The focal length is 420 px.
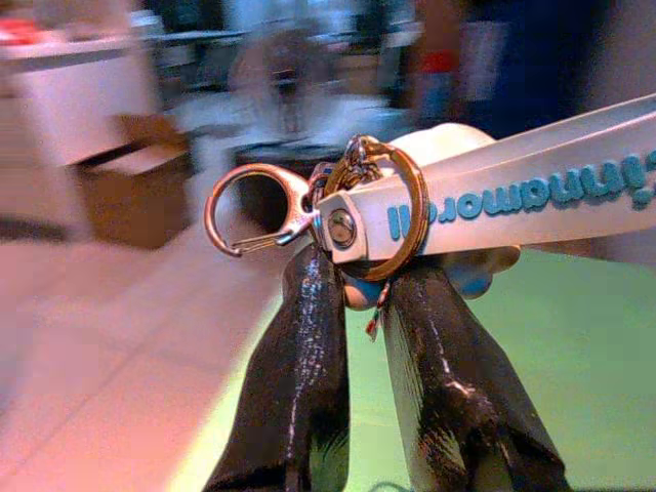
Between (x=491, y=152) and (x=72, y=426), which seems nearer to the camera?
(x=491, y=152)

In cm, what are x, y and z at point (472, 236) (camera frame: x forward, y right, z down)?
(7.6, 2.6, -0.1)

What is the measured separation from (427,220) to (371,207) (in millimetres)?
12

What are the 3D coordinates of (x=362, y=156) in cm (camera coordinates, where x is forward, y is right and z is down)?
(9.3, 0.8, -2.0)

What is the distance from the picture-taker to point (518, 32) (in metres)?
0.892

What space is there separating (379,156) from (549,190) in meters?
0.036

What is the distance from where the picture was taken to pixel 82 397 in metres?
0.971

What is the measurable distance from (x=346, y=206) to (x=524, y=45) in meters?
1.015

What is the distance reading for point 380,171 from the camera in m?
0.091

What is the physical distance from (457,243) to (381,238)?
0.015 metres

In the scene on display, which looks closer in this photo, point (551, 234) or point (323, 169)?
point (551, 234)

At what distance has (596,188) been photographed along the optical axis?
63 mm

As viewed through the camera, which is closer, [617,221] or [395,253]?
[617,221]

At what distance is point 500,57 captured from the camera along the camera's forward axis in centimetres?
92.2

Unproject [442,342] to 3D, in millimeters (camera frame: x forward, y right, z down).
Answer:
(63, 17, 15)

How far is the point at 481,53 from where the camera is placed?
3.126 feet

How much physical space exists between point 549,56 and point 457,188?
1.032 metres

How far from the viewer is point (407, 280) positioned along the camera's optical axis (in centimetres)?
7.9

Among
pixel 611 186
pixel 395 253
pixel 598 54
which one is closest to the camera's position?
pixel 611 186

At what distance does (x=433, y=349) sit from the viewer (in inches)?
2.47

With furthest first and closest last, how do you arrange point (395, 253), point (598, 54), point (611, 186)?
point (598, 54) → point (395, 253) → point (611, 186)

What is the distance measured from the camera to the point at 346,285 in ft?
0.287
